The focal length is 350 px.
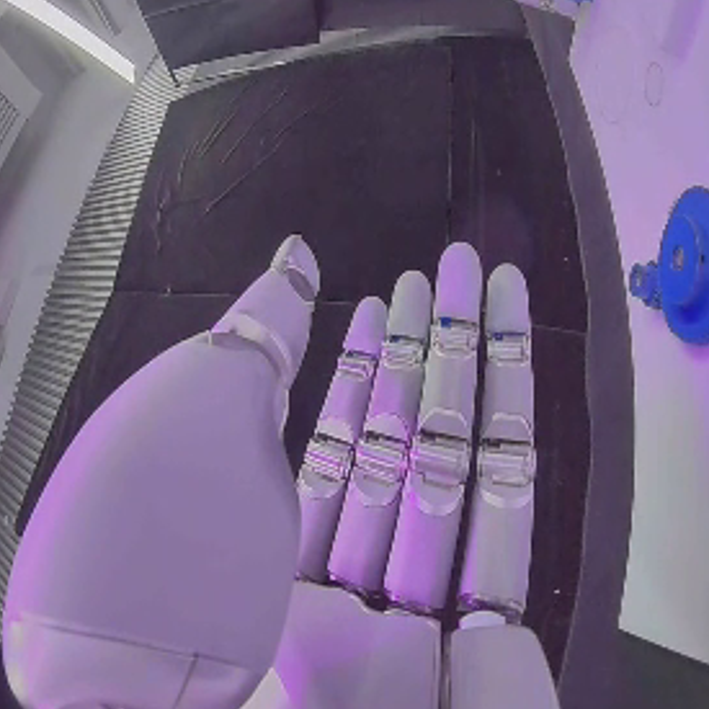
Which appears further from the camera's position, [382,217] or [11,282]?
[11,282]

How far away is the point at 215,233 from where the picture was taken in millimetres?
922

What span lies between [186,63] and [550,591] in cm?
174.8

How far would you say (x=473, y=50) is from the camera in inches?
37.58

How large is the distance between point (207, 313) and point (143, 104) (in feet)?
3.914

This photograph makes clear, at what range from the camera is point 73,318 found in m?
0.998

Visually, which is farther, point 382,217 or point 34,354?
point 34,354

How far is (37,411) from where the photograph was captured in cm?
90.4

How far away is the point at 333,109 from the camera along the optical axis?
0.970m

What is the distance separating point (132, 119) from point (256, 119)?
0.821 m

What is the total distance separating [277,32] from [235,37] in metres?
0.164

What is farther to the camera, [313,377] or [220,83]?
[220,83]

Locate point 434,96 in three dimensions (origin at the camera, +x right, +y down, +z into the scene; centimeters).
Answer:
(25.7, -58.2, 91.3)

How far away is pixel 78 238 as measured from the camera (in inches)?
44.72

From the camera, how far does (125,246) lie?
1.015m

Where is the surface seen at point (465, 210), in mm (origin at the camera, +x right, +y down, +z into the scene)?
(266, -265, 790)

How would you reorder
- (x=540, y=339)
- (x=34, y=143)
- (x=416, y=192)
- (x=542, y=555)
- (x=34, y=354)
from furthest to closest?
(x=34, y=143) > (x=34, y=354) > (x=416, y=192) > (x=540, y=339) > (x=542, y=555)

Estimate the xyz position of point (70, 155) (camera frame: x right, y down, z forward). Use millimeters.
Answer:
(-1465, -922, 1342)

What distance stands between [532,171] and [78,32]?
1.987m

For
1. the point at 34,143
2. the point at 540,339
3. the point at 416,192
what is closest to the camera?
the point at 540,339

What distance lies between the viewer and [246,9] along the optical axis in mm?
969

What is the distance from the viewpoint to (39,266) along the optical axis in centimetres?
112.8

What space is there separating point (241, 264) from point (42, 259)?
1163 mm
